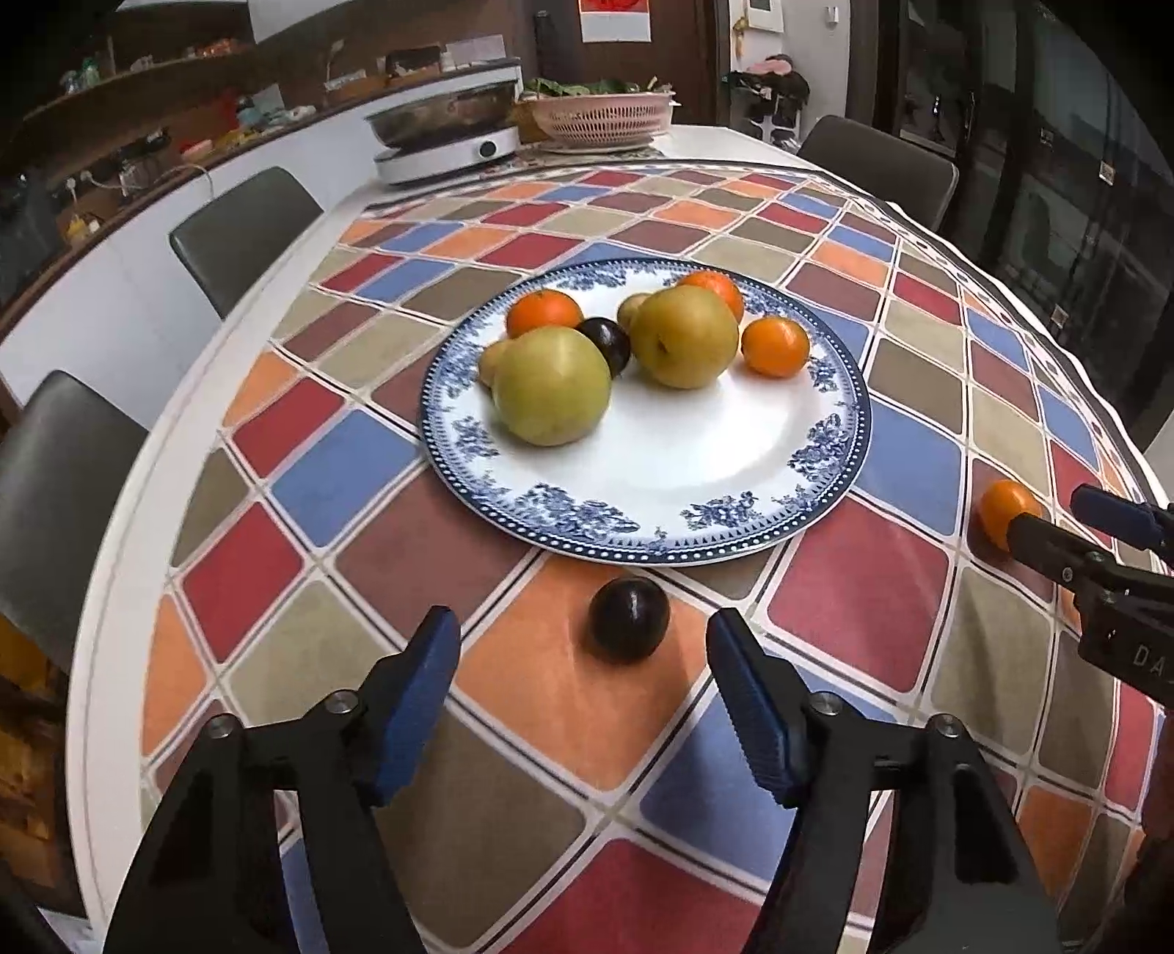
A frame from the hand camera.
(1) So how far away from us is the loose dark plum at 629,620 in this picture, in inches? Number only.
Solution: 5
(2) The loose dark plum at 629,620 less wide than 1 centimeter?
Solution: no
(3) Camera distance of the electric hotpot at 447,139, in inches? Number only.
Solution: 20
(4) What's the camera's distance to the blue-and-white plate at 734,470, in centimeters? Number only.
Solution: 17
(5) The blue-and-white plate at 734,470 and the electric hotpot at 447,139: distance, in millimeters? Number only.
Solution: 680
